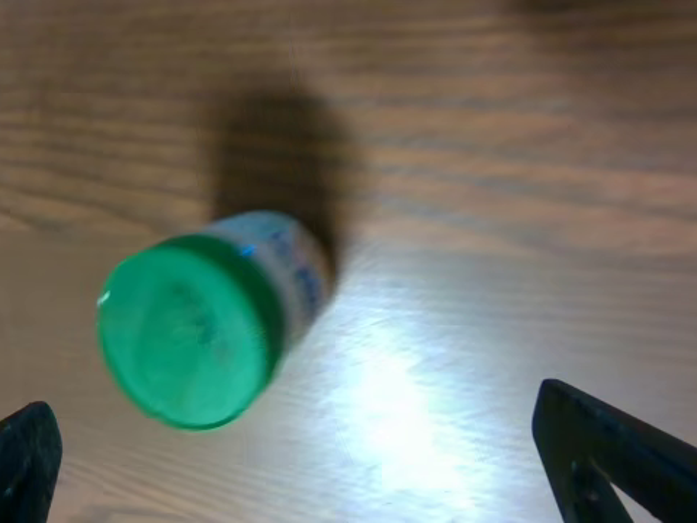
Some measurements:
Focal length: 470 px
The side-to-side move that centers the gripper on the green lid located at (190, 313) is 3.1 cm to the left.
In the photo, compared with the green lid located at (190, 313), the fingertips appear lower.
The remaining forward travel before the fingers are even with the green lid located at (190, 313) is 6.2 cm.
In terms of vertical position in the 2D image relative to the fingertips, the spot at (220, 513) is further down.
